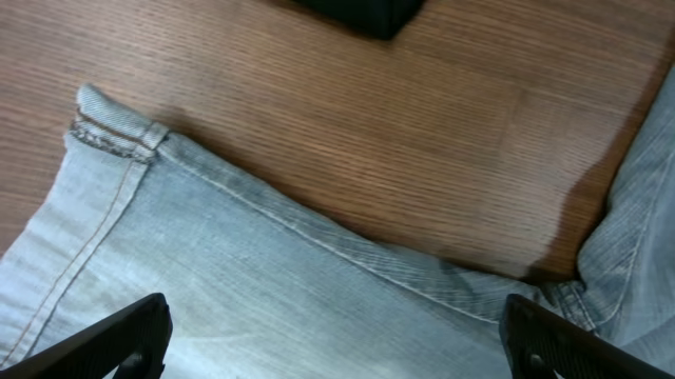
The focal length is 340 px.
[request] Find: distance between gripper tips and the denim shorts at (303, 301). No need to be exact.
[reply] Approximately 12 cm.
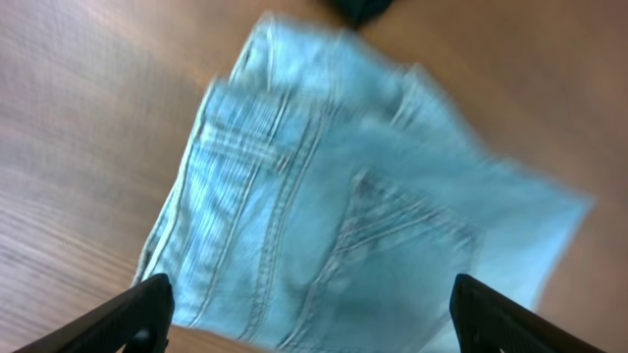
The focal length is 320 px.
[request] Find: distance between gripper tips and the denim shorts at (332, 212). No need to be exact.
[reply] Approximately 16 cm.
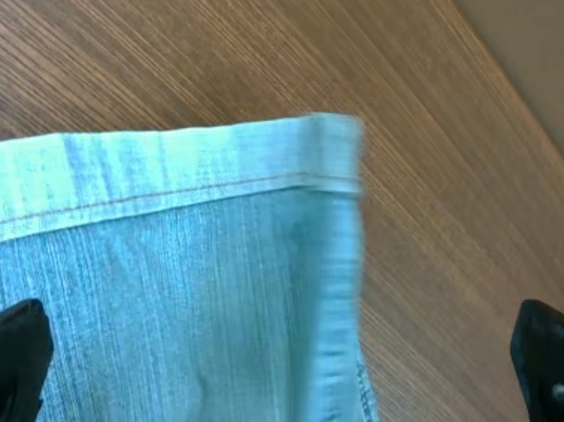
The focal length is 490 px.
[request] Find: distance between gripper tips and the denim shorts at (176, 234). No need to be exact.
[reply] Approximately 14 cm.
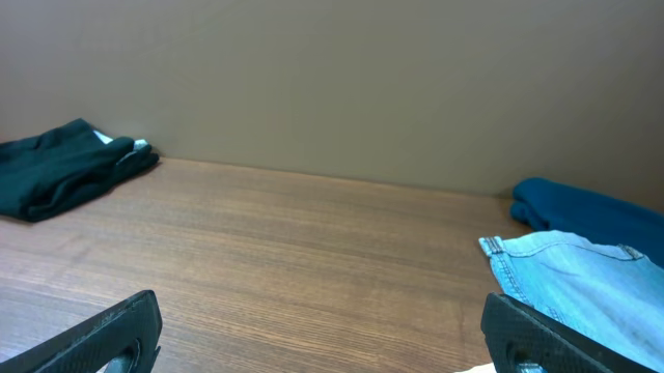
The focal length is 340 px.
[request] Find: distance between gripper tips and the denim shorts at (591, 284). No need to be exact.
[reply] Approximately 40 cm.
